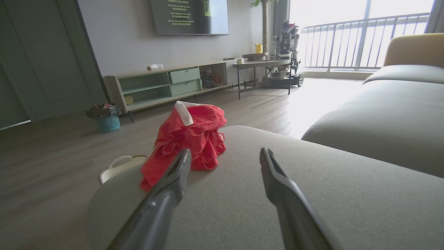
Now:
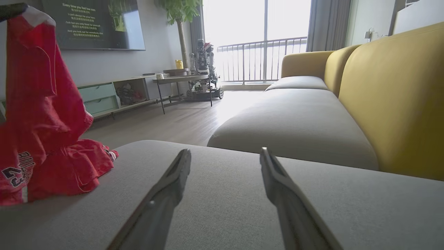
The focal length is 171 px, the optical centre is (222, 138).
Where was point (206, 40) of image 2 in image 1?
[290, 21]
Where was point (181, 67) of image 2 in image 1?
[260, 51]
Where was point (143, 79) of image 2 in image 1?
[224, 63]
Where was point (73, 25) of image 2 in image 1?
[172, 15]
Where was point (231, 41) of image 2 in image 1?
[320, 20]
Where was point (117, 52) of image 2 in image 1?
[203, 38]
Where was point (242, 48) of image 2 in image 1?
[333, 29]
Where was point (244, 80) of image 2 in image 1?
[330, 66]
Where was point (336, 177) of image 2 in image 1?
out of view
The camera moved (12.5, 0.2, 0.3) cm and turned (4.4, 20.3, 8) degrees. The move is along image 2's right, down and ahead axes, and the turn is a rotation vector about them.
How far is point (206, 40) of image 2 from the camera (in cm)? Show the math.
In image 1: (290, 21)
Lens distortion: small
Corrected for the turn = (290, 21) rotated by (-4.4, -20.3, -8) degrees = (211, 42)
Parallax in x = 211 − 206 = 5 px, too small to triangulate
Depth ≈ 390.7 cm
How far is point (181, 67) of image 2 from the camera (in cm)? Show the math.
In image 1: (260, 51)
Lens distortion: small
Corrected for the turn = (260, 51) rotated by (-4.4, -20.3, -8) degrees = (187, 67)
Parallax in x = 187 − 181 = 6 px, too small to triangulate
Depth ≈ 311.1 cm
